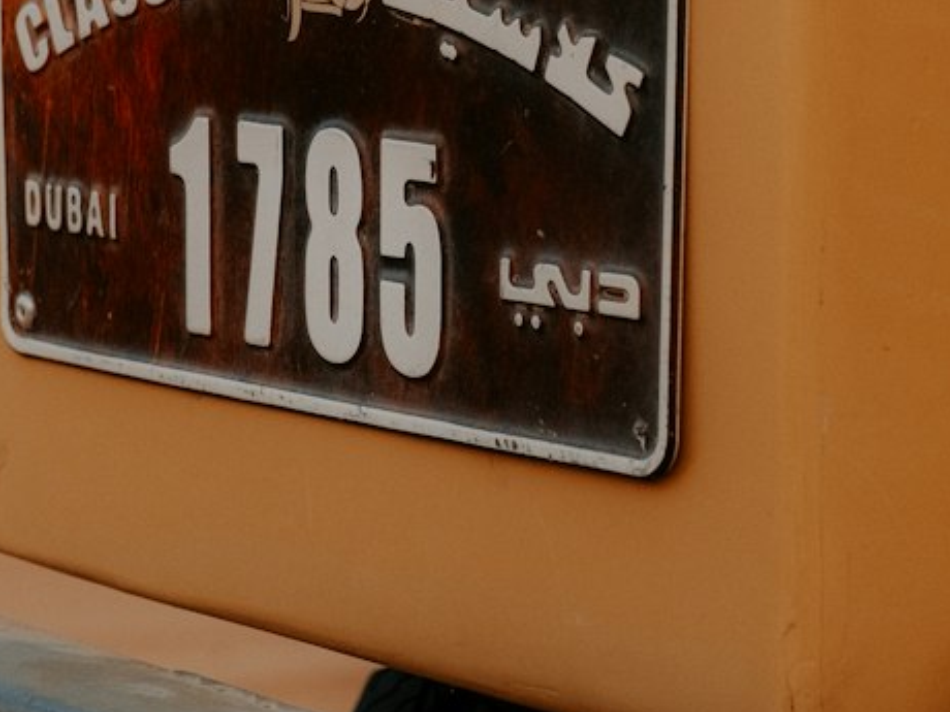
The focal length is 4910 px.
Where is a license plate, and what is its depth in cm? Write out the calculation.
Position in the image: (347, 124)
Edge pixels: (1, 1), (676, 248)
Span in the image = √((676 - 1)² + (248 - 1)²) = 719 px
Actual span ≈ 19.0 cm
Distance from the camera = focal length · actual span / span in the image = 4910 · 19.0 / 719 = 129.7 cm
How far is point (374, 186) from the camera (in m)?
1.293
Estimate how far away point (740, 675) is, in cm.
121.1
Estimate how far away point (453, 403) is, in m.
1.279
